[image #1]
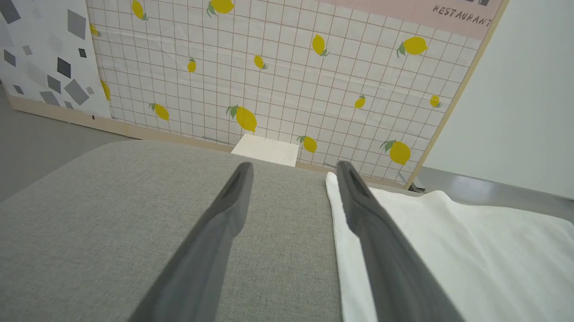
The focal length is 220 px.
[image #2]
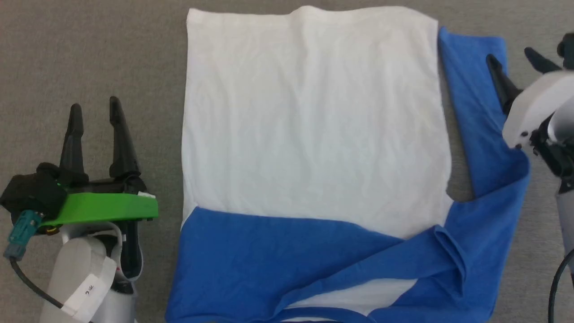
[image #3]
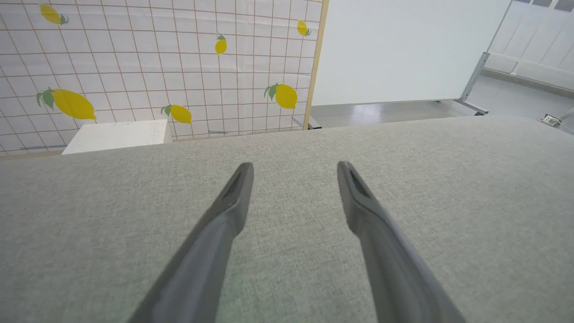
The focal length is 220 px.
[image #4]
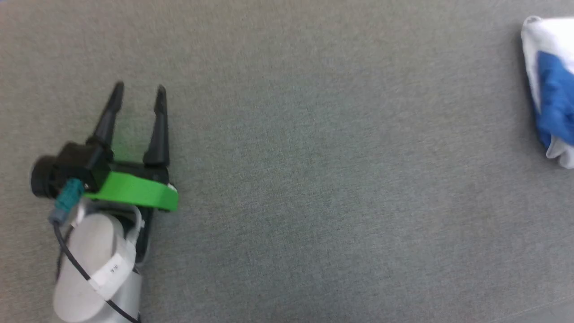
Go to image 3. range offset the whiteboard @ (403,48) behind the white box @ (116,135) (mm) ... 425
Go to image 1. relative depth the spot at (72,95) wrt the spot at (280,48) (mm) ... 202
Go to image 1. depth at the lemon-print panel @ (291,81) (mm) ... 767
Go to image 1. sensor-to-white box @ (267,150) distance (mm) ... 816
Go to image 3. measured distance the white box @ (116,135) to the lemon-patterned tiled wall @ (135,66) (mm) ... 191
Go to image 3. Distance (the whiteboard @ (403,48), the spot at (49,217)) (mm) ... 1249
